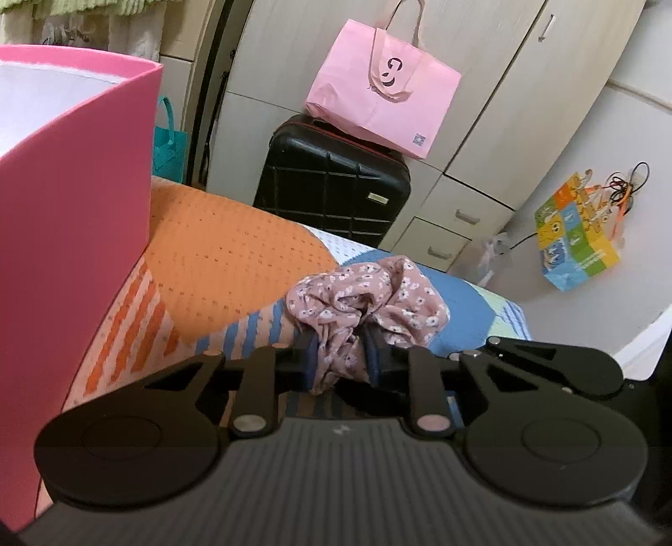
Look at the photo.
(1) Tell which is farther away: point (158, 243) or point (433, 27). Reply in plain English.
Solution: Point (433, 27) is further away.
(2) Depth to point (287, 11), please. Round it. Reply in plain English.
Solution: Point (287, 11) sits about 0.59 m away.
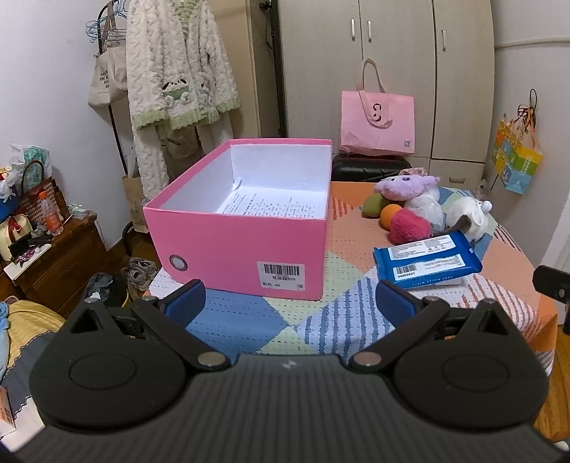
(3) Tell which is farther away: point (251, 123) or point (483, 322). Reply in plain English.
Solution: Point (251, 123) is further away.
(4) Depth to point (188, 417), please. Round it. Reply in plain English.
Solution: Point (188, 417) sits about 0.04 m away.
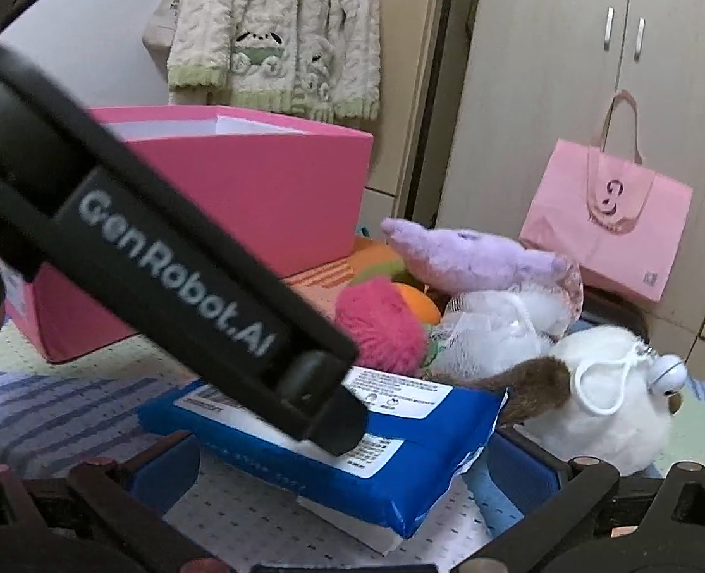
(5) Tell which is farther away: point (343, 152) or point (322, 83). Reply in plain English.
Solution: Point (322, 83) is further away.
(6) Depth to point (9, 41), please. Round it. Reply in plain English.
Solution: Point (9, 41) sits about 0.97 m away.
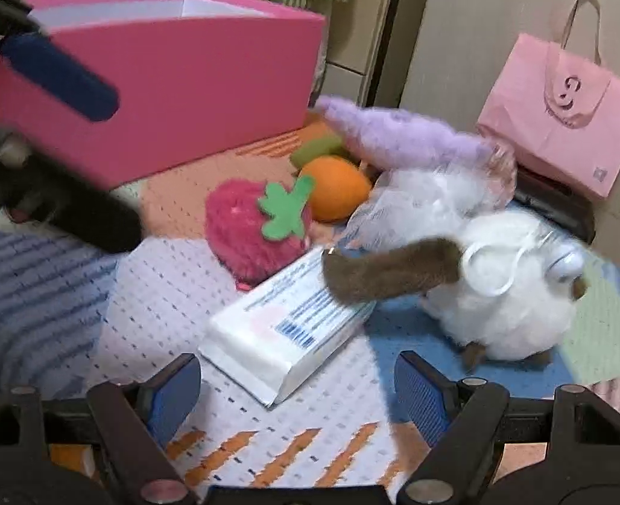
(7) Tell which is farther away: point (437, 304) or point (315, 244). Reply in plain English.
Solution: Point (315, 244) is further away.
(8) Depth to point (59, 308), please. Round it. Reply in plain English.
Solution: Point (59, 308) sits about 0.19 m away.
